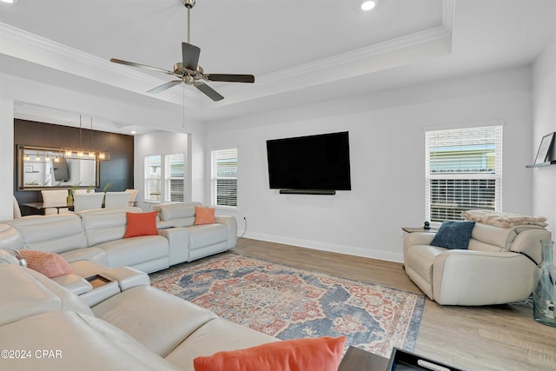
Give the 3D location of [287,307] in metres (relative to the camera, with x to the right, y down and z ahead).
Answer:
(0.09, 1.22, 2.68)

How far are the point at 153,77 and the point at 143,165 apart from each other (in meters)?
4.39

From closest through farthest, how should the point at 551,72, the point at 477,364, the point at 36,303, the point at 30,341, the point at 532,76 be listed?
the point at 30,341 < the point at 36,303 < the point at 477,364 < the point at 551,72 < the point at 532,76

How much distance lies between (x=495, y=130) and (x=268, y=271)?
3611mm

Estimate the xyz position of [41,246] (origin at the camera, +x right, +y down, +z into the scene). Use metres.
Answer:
(-2.66, 0.68, 3.00)

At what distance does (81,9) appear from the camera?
2785mm

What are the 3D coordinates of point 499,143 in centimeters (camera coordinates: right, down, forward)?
(294, -55, 353)

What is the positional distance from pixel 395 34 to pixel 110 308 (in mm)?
3915

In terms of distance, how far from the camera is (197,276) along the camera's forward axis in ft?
11.6

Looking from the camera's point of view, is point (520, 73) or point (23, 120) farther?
point (23, 120)

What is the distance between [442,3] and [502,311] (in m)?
3.07

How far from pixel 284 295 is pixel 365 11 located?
3.15 m

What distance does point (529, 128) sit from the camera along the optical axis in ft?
10.9

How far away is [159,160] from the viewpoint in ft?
25.9

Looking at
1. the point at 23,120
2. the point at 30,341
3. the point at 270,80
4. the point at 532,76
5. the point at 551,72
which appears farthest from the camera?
the point at 23,120

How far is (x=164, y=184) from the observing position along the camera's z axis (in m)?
7.65

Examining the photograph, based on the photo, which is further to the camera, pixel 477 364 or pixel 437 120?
pixel 437 120

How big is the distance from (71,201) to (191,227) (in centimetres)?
324

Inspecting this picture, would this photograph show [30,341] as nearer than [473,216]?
Yes

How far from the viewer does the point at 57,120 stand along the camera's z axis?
6586 millimetres

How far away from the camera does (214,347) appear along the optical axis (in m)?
1.31

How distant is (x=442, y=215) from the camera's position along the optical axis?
12.9 feet

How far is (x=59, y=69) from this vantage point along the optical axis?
3533 mm
